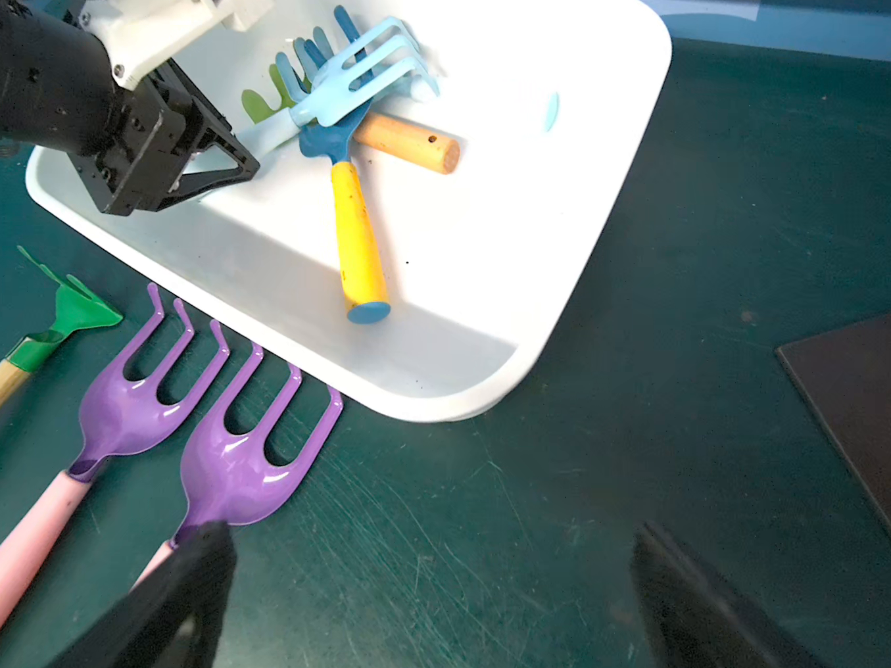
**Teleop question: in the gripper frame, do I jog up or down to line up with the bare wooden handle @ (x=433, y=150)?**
Up

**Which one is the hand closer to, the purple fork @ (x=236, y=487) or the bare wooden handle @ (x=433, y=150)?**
The purple fork

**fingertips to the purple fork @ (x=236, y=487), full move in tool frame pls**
10.0 cm to the left / 9.8 cm down / 10.9 cm forward

